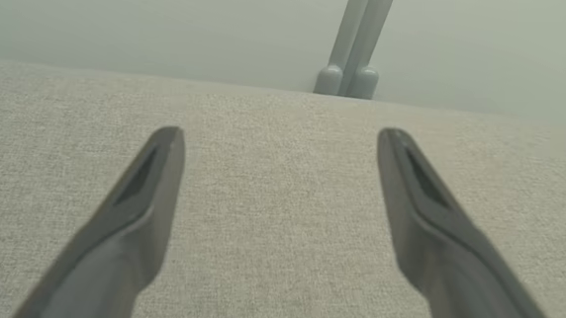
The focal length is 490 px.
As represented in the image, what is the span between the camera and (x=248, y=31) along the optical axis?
0.66 m

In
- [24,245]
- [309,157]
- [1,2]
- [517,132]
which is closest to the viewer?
[24,245]

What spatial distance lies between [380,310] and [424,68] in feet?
1.92

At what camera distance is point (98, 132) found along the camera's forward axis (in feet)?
1.00

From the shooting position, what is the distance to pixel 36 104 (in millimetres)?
314

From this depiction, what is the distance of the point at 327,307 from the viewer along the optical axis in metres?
0.24

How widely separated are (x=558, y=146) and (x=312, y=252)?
1.003 feet

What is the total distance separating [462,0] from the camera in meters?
0.70

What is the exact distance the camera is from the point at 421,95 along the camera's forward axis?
2.622 ft

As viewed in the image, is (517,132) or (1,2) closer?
(517,132)

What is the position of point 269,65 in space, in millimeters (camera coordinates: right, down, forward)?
(-20, -138, 707)

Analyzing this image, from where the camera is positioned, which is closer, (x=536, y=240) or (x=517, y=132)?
(x=536, y=240)

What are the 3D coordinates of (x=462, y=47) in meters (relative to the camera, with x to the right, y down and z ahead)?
(0.279, -0.173, 0.750)

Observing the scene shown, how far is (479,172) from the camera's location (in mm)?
373

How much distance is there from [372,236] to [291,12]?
444mm

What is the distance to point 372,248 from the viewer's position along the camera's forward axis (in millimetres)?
282

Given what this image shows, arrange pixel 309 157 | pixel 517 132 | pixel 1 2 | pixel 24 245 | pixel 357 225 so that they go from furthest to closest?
pixel 1 2
pixel 517 132
pixel 309 157
pixel 357 225
pixel 24 245

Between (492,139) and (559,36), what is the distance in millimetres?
455

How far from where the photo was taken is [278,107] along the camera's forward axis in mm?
387

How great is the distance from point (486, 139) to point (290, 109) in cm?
17.6

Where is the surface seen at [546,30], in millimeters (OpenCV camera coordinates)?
(411, -202, 750)

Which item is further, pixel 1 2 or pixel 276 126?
pixel 1 2

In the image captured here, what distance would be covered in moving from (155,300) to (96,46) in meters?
0.51
